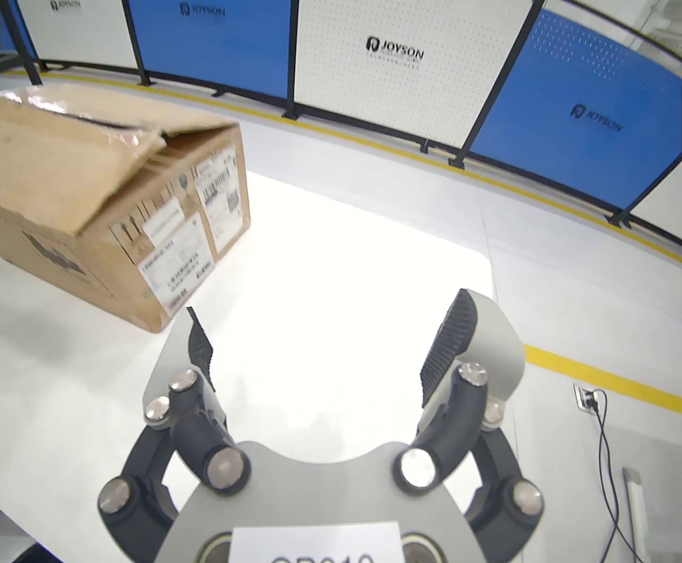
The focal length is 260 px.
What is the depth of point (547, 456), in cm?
85.3
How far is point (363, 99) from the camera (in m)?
2.054
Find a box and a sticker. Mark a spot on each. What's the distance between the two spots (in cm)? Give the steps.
Box: pixel (124, 198), depth ≈ 21.4 cm
Sticker: pixel (173, 270), depth ≈ 29.2 cm
Gap in the image plane ≈ 6.1 cm
Depth gap = 29.2 - 21.4 = 7.8 cm
Total distance = √(gap in the image plane² + depth gap²) = √(6.1² + 7.8²) = 9.9 cm
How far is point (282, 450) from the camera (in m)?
0.256
